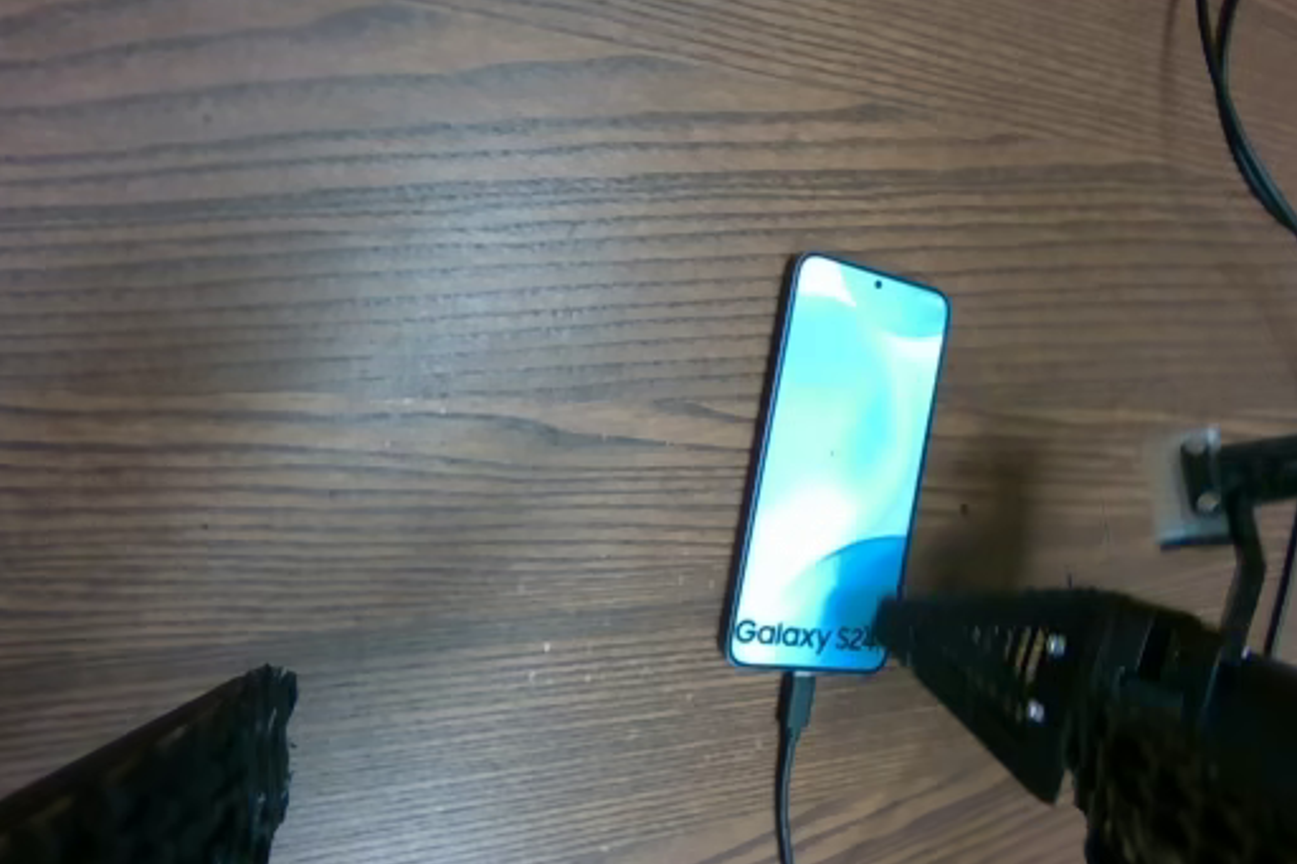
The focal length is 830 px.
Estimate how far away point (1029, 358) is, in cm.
36.8
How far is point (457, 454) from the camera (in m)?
0.264
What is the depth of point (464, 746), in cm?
27.2
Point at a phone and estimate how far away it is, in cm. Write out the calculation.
Location: (832, 505)
Endpoints: (800, 668), (874, 272)
Size in pixels = √((874 - 800)² + (668 - 272)²) = 403 px
Real size ≈ 15.5 cm
Distance = focal length · real size / size in pixels = 830 · 15.5 / 403 = 31.9 cm
